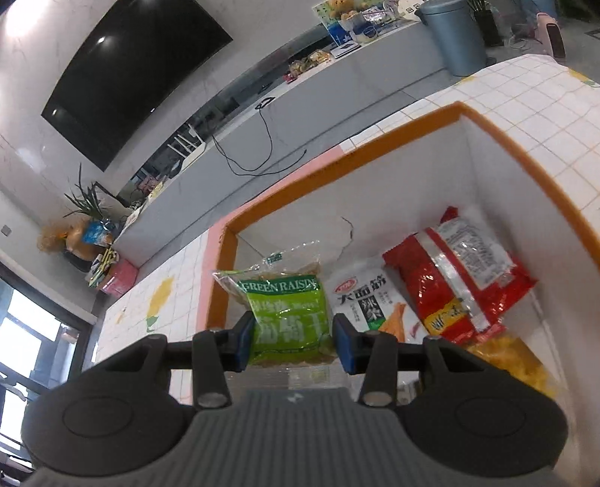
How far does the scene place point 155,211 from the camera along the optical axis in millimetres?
1592

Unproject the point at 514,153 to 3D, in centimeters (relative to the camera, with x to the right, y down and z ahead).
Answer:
(11.4, -5.2, 10.7)

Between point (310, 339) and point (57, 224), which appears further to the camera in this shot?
point (57, 224)

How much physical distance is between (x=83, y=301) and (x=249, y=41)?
99.07 inches

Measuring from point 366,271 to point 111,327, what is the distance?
26.33 inches

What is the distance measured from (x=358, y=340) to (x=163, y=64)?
1599 mm

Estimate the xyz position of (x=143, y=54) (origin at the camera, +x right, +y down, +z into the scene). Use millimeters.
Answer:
(-794, -1035, 1033)

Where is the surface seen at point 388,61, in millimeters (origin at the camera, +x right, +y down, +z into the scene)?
(445, -924, 1071)

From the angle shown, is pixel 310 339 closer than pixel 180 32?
Yes

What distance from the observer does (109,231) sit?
5.708ft

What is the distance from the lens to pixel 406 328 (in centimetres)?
17.1

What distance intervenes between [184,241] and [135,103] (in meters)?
0.898

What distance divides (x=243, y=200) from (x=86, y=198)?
4.113ft

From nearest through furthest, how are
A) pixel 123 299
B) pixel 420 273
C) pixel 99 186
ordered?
pixel 420 273, pixel 123 299, pixel 99 186

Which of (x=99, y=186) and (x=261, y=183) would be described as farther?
(x=99, y=186)

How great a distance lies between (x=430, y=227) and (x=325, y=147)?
1144 mm

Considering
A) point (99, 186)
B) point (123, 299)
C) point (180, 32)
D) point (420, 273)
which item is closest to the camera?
point (420, 273)

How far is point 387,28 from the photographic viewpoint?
100.1 centimetres

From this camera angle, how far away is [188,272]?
0.477 m

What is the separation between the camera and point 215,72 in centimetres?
126.7

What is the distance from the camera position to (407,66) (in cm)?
108.9

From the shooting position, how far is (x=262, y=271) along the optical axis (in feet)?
0.434

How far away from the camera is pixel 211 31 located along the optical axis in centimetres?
102.3
